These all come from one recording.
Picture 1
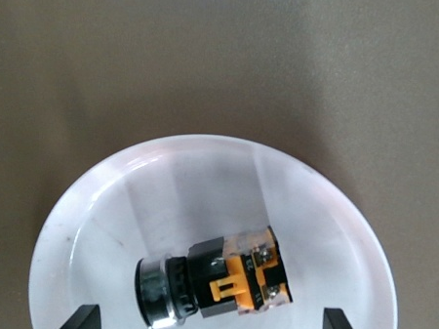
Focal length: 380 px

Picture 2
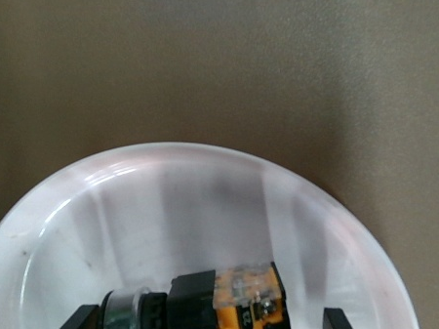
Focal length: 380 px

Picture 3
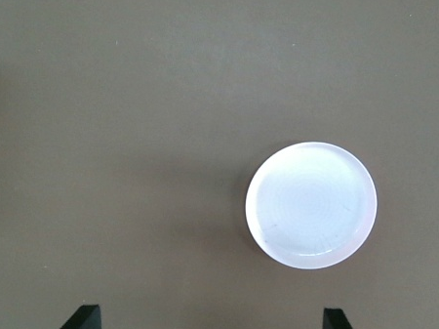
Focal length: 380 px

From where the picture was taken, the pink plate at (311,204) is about 53.9 cm away.
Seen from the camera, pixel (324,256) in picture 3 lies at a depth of 54.4 cm.
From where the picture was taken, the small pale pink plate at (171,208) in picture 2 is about 15.4 cm away.
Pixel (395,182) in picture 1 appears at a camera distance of 18.0 cm.
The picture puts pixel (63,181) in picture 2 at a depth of 14.9 cm.
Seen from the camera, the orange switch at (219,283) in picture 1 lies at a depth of 15.9 cm.
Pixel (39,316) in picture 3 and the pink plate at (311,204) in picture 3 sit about 45.7 cm from each other.
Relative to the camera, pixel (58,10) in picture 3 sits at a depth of 53.2 cm.
